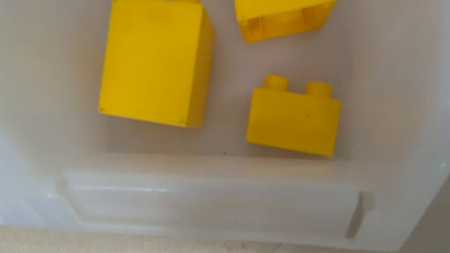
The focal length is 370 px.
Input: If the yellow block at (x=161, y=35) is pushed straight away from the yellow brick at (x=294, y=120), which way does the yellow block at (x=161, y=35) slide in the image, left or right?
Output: left
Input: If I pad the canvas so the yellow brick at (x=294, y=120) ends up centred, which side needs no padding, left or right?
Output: left
